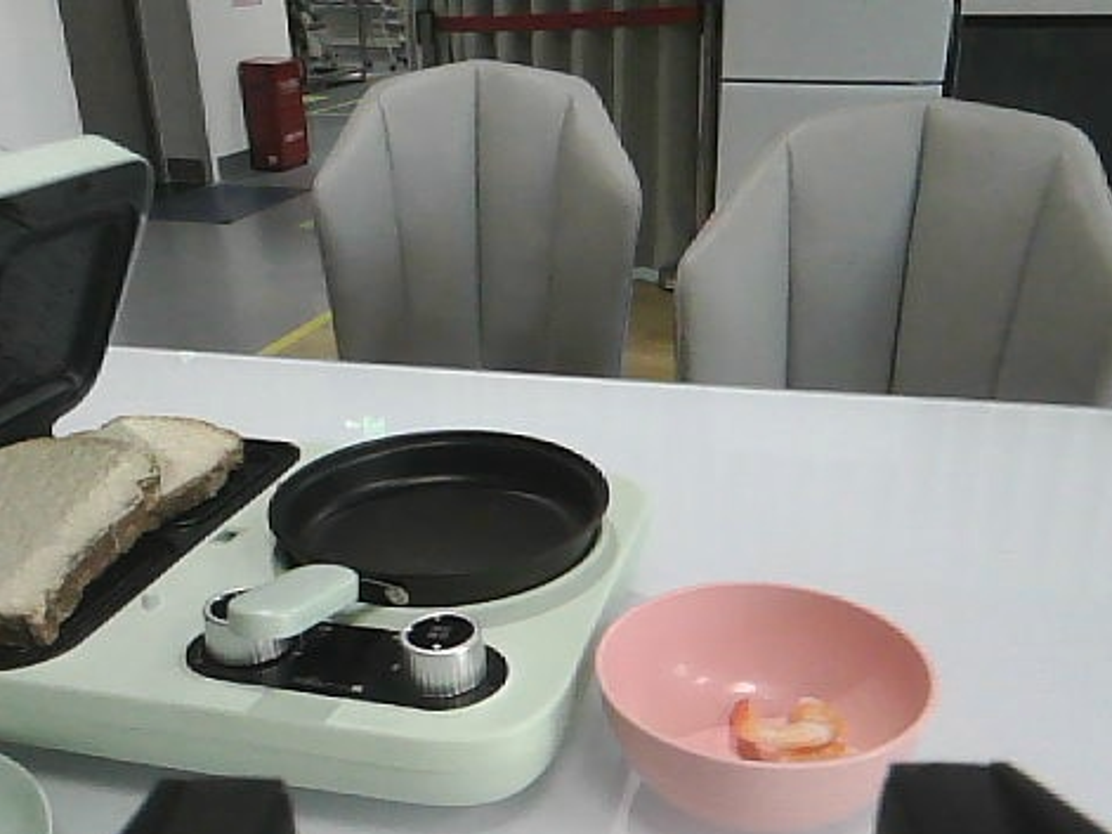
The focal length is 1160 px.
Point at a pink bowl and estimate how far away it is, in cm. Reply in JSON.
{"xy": [692, 650], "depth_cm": 51.0}
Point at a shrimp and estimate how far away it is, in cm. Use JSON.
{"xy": [813, 731], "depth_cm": 47.1}
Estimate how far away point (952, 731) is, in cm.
51.9
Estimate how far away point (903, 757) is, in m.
0.429
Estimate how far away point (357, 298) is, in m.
1.745
